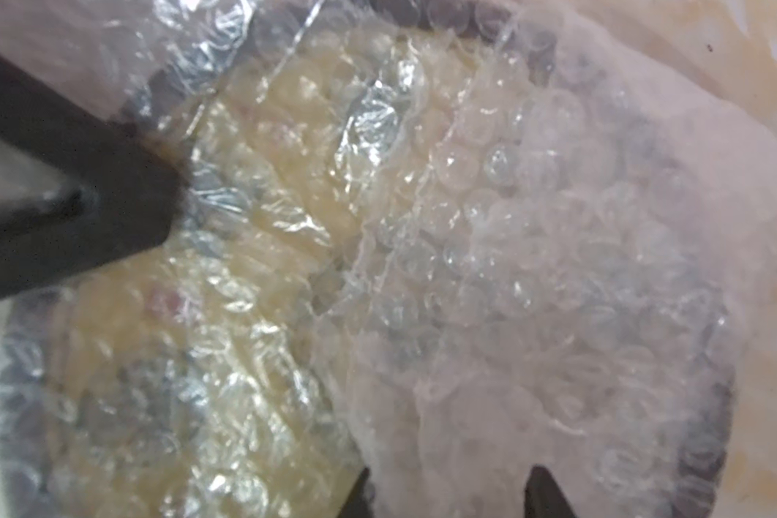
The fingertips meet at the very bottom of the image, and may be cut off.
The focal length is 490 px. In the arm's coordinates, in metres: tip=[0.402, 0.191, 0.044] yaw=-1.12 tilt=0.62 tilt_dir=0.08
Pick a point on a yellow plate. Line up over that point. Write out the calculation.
Yellow plate: pixel (225, 276)
Going straight down, the gripper lands at: (412, 446)
Offset right in the image: about -0.046 m
Offset up in the image: about 0.040 m
Image right, in the arm's axes = (cos(yaw), sin(yaw)) = (cos(-1.12), sin(-1.12)) = (0.436, -0.900)
Image up, in the arm's axes = (-sin(yaw), cos(yaw)) = (0.900, 0.436)
Move = offset right * image right + offset up * image up = -0.046 * (0.436, -0.900) + 0.040 * (0.900, 0.436) = (0.016, 0.059) m
New position = tip + move = (0.402, 0.191) + (0.016, 0.059) = (0.418, 0.250) m
Length of the move = sqrt(0.016^2 + 0.059^2) = 0.061 m
Lined up before the move (within 0.02 m)? 0.061 >= 0.02, so no
